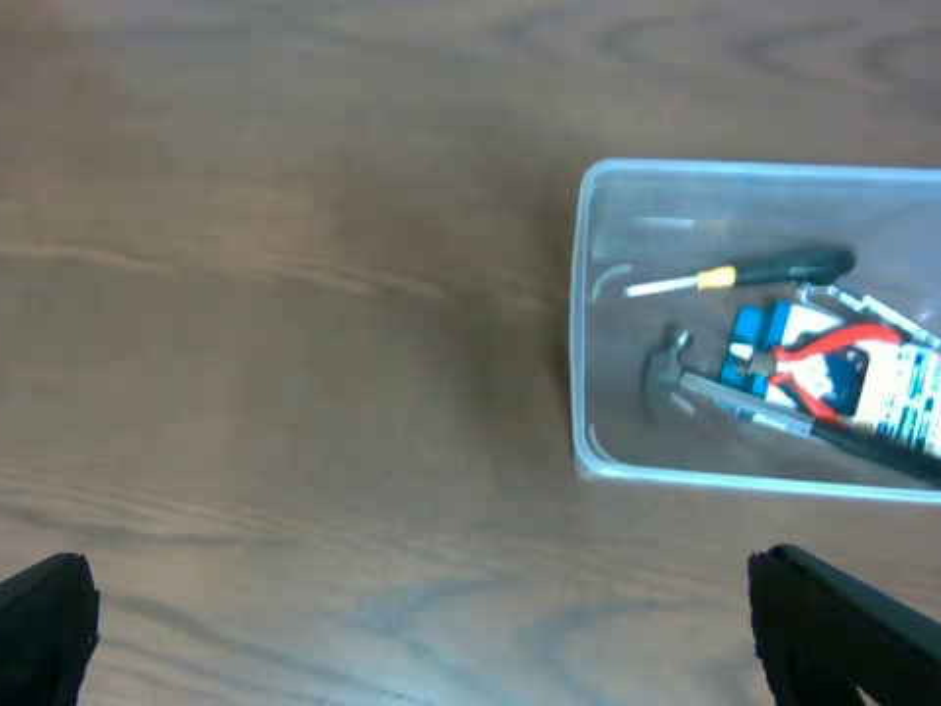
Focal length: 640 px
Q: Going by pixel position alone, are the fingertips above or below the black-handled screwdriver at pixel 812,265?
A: below
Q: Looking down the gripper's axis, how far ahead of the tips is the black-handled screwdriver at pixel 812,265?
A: ~0.334 m
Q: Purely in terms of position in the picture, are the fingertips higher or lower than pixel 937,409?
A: lower
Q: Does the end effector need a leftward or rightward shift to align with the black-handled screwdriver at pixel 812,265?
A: right
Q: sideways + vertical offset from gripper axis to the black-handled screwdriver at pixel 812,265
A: 0.245 m to the right / 0.061 m down
